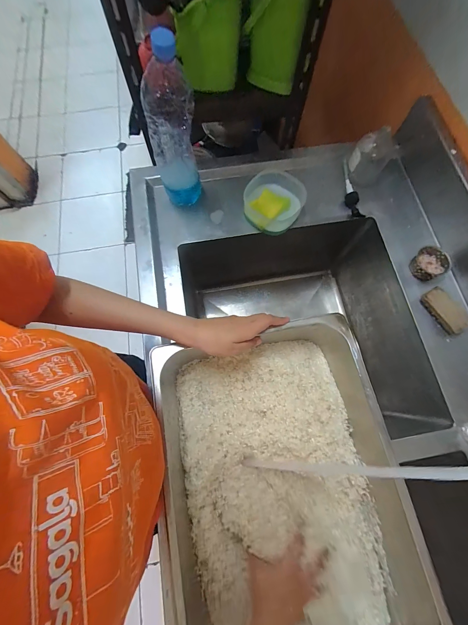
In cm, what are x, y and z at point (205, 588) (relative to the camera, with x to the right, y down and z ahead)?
(-4.2, 40.6, 38.1)

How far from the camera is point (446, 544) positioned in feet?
1.919

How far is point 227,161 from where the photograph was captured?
2.139ft

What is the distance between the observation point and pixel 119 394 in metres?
0.273

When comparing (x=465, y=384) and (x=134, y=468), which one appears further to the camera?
(x=465, y=384)

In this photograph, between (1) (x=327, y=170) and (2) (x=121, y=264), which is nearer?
(1) (x=327, y=170)

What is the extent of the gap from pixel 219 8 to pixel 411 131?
491 millimetres

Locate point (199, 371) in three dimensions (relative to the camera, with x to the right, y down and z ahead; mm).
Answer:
(-65, 111, 485)

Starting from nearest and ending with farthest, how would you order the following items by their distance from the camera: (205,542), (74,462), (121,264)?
(74,462) < (205,542) < (121,264)

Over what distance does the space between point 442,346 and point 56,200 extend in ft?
6.519

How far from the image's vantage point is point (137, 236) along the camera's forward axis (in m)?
0.605

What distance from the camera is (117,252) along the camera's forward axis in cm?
153.0

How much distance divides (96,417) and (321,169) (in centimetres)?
72.0

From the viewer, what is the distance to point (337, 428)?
1.425ft

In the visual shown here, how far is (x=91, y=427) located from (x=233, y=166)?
642mm

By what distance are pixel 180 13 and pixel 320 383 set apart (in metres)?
0.707

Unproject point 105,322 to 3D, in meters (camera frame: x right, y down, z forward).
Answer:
(-0.183, 0.014, 0.371)

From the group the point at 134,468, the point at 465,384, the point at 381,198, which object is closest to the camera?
the point at 134,468

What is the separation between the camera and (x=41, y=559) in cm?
16.1

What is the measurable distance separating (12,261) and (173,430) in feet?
1.015

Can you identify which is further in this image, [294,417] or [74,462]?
[294,417]

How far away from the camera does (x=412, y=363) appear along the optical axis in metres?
0.659

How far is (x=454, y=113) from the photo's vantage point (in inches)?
21.16
